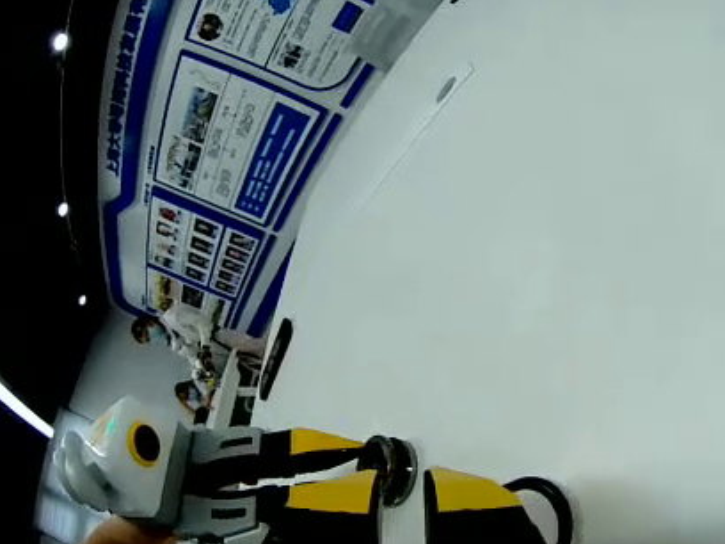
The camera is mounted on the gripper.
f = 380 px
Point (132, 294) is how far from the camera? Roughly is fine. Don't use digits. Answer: Three hundred sixty-one centimetres
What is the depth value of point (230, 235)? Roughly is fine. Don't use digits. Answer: Two hundred ninety centimetres
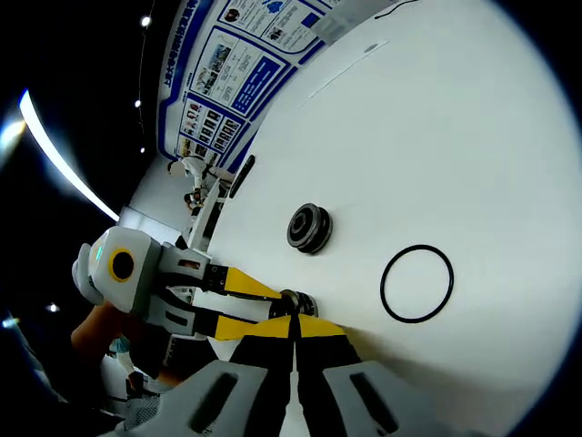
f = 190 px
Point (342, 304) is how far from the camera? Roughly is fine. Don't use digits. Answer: Twelve centimetres
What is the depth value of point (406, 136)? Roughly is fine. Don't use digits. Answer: Twelve centimetres
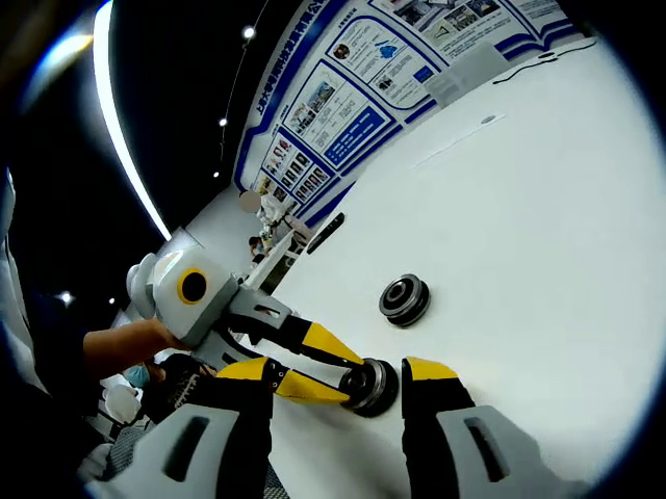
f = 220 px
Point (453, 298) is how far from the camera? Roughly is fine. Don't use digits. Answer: Fourteen centimetres
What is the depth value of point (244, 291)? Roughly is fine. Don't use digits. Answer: Eighteen centimetres
